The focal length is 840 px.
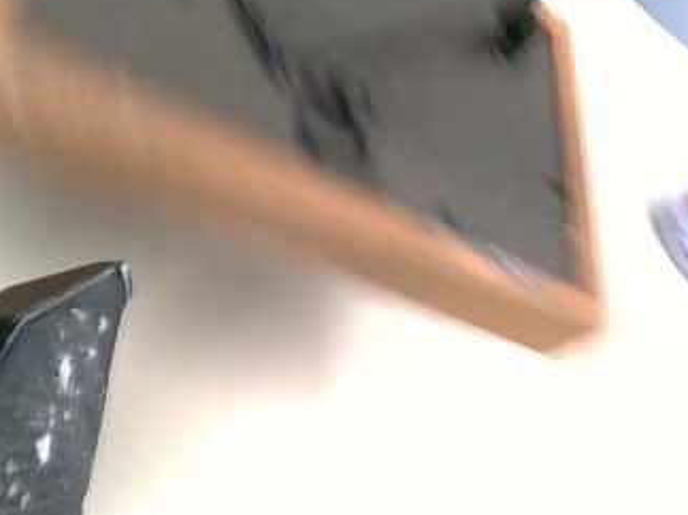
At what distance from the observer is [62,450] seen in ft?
0.27

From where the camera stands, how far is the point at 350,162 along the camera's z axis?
169mm

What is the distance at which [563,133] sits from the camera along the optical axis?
223mm

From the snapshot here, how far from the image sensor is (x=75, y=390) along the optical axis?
0.279 ft

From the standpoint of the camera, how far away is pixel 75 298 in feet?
0.28

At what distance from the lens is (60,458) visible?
0.266 feet

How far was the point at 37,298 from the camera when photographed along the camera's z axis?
8.2 centimetres
